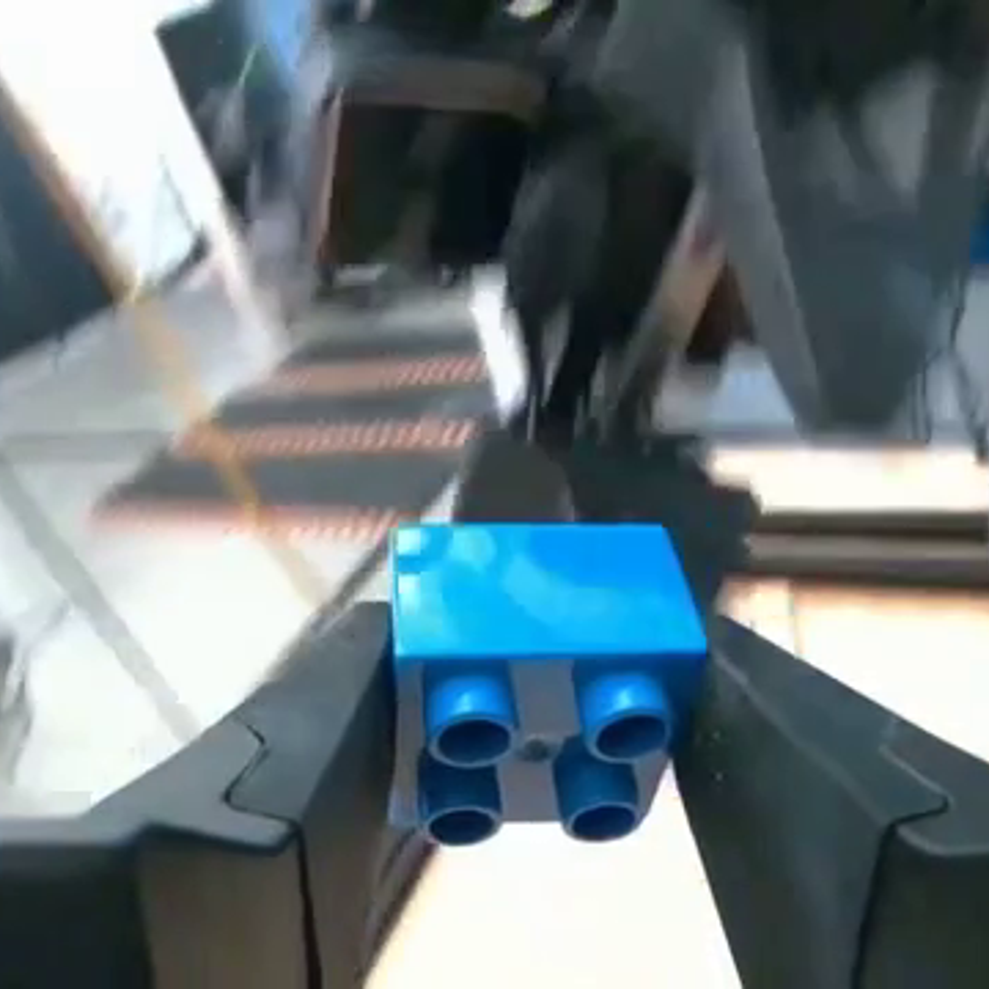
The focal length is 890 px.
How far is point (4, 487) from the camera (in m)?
3.670
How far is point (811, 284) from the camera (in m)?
0.108
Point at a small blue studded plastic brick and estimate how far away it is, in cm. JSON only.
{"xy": [548, 627], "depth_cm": 9.1}
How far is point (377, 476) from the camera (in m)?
2.832
